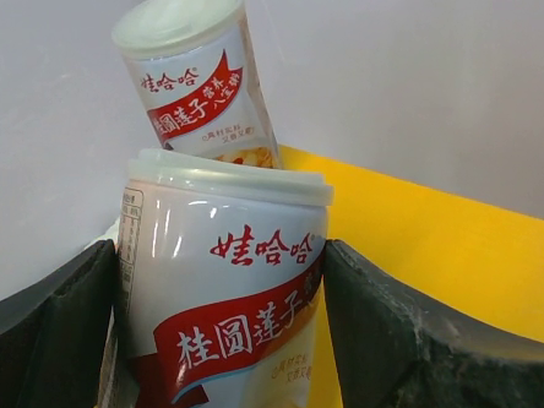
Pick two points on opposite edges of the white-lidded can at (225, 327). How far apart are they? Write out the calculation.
Physical span: about 5.7 cm
Opposite edges: (116, 314), (313, 338)
Apparent span = sqrt((313 - 116)^2 + (338 - 314)^2) = 198 px
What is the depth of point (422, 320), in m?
0.083
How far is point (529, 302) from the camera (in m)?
0.204
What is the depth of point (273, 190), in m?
0.124
